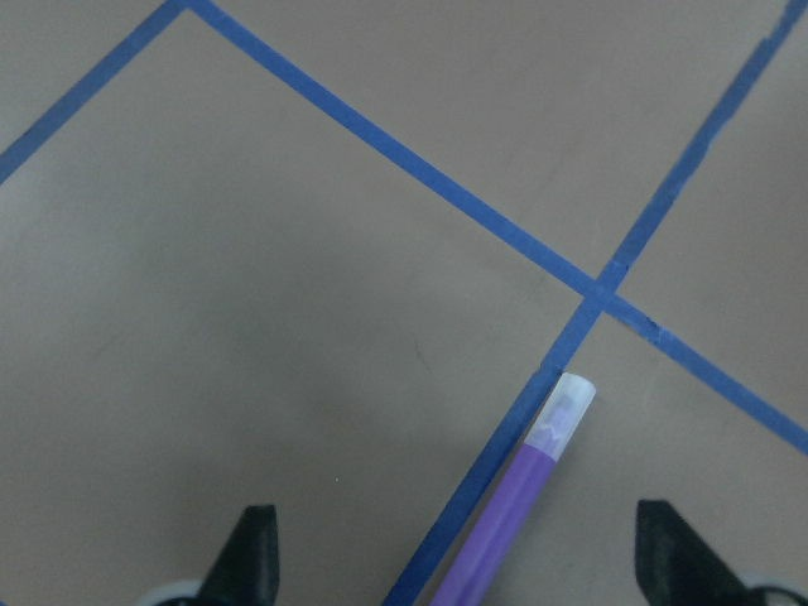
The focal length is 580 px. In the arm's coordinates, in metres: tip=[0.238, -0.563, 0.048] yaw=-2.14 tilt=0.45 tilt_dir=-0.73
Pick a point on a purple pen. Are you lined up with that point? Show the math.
Purple pen: pixel (472, 571)
Spot straight below the gripper: (428, 513)
Gap right in the picture ≈ 0.015 m
Gap up in the picture ≈ -0.020 m
Picture right, in the arm's axes = (cos(yaw), sin(yaw)) = (cos(-2.14), sin(-2.14)) = (-0.539, -0.842)
Picture up, in the arm's axes = (-sin(yaw), cos(yaw)) = (0.842, -0.539)
Move = gap right × picture right + gap up × picture up = 0.015 × (-0.539, -0.842) + (-0.020) × (0.842, -0.539) = (-0.025, -0.002) m
Target = tip + move = (0.238, -0.563) + (-0.025, -0.002) = (0.213, -0.565) m
Distance to move = √((-0.025)² + (-0.002)²) = 0.025 m
Lined up (within 0.02 m)? 0.025 ≥ 0.02, so no
